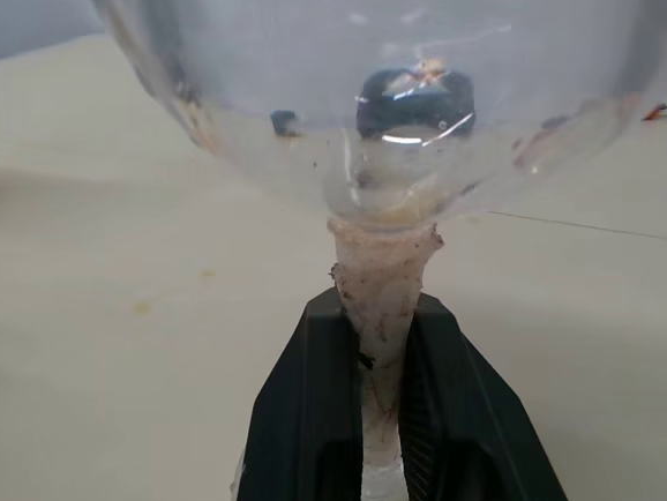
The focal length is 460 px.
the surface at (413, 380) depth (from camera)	71 mm.
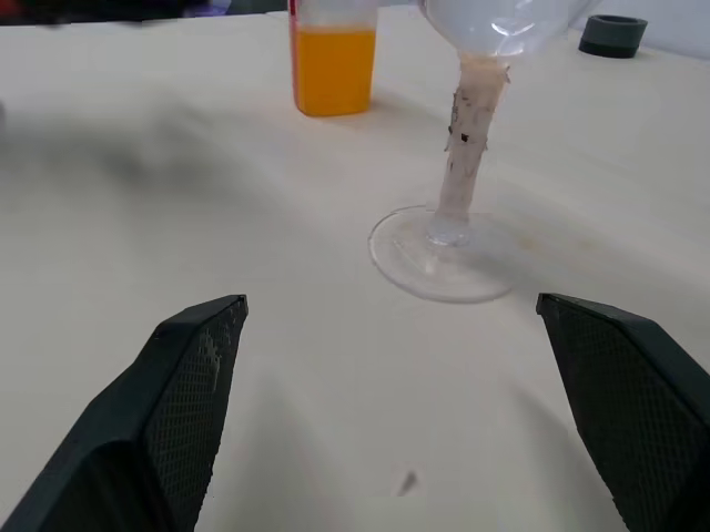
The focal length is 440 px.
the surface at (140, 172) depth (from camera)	245 mm.
